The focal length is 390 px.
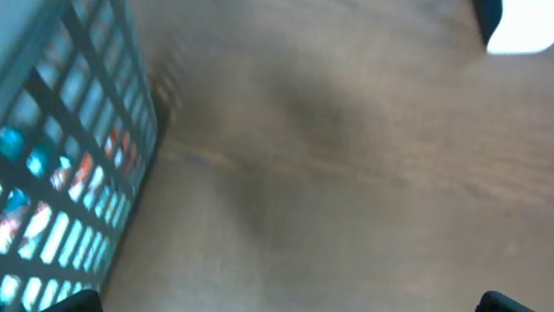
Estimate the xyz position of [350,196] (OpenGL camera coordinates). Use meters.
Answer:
(0.076, -0.042, -0.397)

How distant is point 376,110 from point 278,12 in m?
0.172

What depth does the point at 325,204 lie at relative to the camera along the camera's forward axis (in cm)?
39.3

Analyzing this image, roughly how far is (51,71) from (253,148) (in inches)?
9.94

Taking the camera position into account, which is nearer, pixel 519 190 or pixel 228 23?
pixel 519 190

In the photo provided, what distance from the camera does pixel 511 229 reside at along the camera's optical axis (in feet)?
1.282

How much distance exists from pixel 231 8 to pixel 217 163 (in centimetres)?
20.0

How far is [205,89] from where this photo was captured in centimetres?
43.5

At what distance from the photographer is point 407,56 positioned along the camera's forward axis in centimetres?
46.3

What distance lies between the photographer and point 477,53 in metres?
0.468

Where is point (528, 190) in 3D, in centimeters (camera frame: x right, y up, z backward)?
(27.2, -3.7, -40.6)

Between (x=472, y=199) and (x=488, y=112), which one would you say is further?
(x=488, y=112)

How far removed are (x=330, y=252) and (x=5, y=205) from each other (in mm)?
281

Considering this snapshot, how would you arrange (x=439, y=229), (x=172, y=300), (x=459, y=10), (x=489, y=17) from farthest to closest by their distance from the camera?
(x=459, y=10) > (x=489, y=17) > (x=439, y=229) > (x=172, y=300)

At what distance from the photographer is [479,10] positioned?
482 millimetres

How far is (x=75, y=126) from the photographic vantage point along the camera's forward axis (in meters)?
0.204

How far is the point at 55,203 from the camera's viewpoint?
0.202m

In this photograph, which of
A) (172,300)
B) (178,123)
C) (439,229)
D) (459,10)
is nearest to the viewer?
(172,300)

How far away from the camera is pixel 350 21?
0.478 metres

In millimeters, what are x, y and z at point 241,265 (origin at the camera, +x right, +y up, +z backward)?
(-34, -105, -367)

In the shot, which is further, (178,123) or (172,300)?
(178,123)

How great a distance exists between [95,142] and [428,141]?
33.5 centimetres

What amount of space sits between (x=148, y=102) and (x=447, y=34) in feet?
1.202
